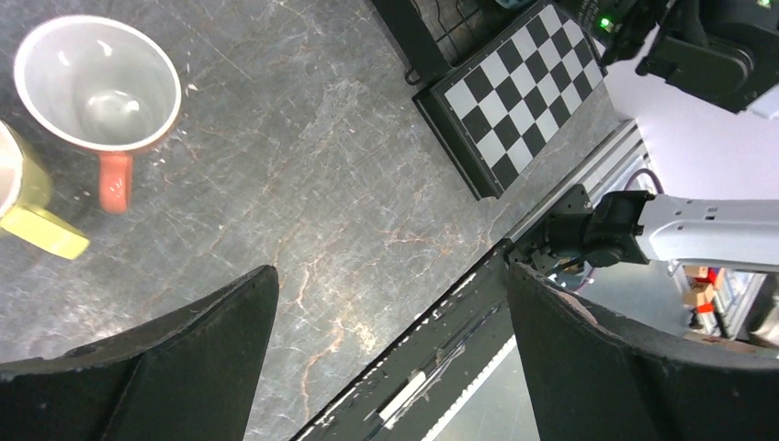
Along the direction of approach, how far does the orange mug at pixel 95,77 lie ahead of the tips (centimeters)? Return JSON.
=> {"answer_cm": 18.9}
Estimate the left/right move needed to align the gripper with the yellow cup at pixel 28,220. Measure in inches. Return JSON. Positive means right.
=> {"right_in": -8.1}
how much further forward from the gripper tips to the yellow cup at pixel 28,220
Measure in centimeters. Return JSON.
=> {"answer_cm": 6.3}
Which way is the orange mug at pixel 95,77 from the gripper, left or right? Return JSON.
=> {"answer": "left"}
